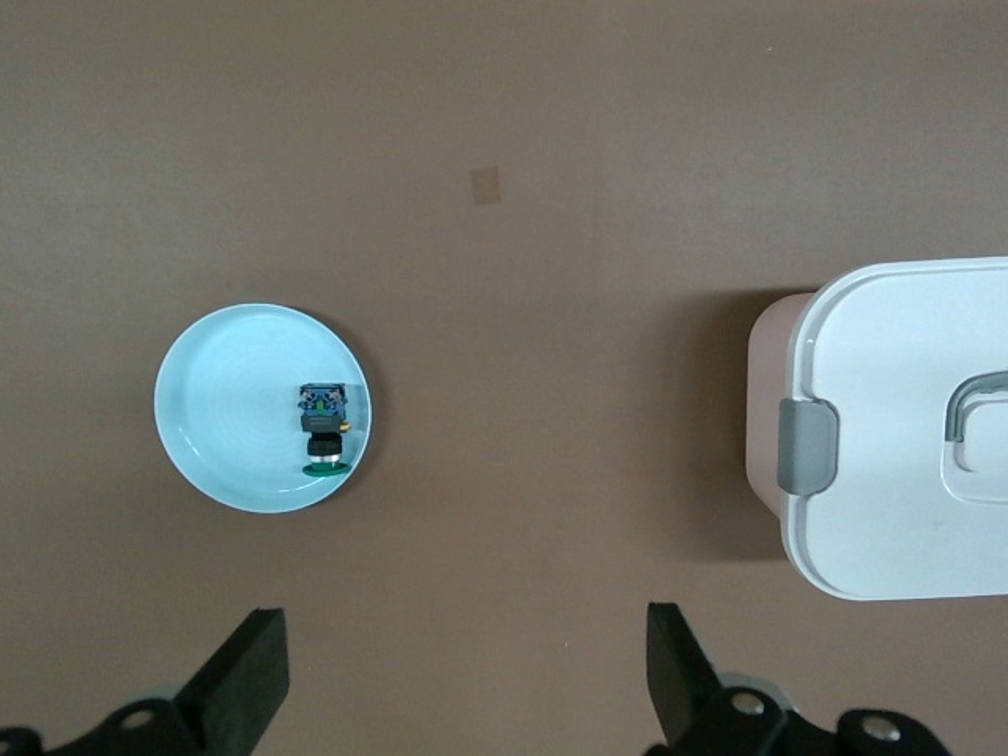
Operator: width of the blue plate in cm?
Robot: 18.3 cm
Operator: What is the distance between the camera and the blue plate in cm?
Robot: 53.2 cm
